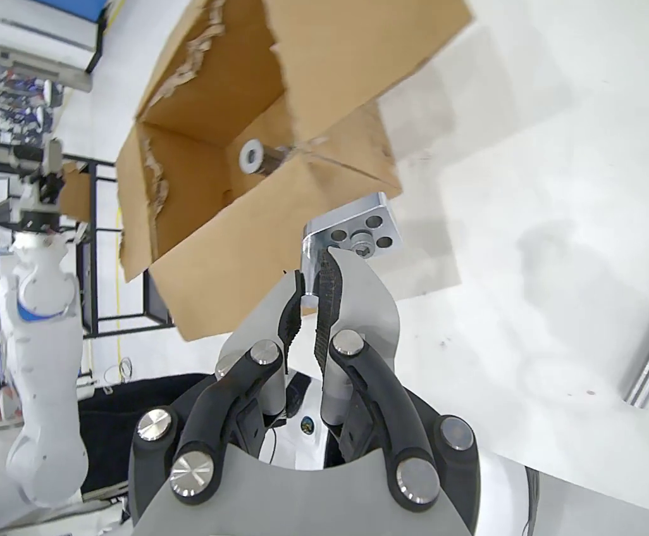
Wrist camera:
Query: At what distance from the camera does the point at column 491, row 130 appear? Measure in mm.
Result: 282
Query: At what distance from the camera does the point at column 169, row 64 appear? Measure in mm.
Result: 369
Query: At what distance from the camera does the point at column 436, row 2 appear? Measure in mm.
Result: 161
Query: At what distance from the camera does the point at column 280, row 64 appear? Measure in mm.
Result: 409
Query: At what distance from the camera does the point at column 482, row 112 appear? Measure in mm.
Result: 286
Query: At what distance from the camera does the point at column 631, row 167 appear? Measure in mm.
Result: 218
